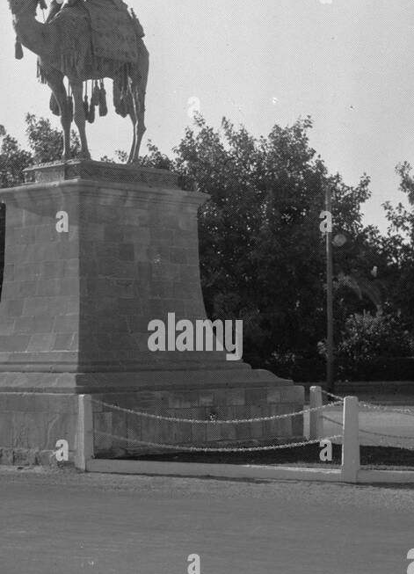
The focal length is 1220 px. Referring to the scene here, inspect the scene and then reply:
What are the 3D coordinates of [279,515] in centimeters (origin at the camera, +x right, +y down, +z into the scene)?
(68, 216, 1146)

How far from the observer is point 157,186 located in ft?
65.8

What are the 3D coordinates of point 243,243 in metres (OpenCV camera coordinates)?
(1.31, -1.52, 43.81)

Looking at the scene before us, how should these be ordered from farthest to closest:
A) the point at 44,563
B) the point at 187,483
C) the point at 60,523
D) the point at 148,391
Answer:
the point at 148,391 → the point at 187,483 → the point at 60,523 → the point at 44,563

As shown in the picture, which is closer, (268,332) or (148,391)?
(148,391)

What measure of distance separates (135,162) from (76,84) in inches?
64.2

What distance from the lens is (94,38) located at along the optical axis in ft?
64.9

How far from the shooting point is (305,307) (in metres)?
43.6

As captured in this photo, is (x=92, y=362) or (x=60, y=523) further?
(x=92, y=362)

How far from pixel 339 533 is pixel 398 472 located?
4289 millimetres

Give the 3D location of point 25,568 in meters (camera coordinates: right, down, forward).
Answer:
(-1.29, 1.99, 8.54)

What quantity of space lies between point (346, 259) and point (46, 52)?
1008 inches

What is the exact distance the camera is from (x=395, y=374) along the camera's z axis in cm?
4564

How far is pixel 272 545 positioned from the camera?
31.6 feet

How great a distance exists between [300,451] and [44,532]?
7.93 meters

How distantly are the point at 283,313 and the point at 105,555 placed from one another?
112ft

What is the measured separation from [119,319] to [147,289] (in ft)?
2.76

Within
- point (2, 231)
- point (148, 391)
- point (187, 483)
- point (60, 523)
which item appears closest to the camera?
point (60, 523)

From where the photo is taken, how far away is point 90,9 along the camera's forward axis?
1971 centimetres

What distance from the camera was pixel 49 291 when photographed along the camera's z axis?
19.1m

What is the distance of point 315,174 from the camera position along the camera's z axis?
1759 inches

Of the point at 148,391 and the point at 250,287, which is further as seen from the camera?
the point at 250,287

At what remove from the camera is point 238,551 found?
9315 millimetres
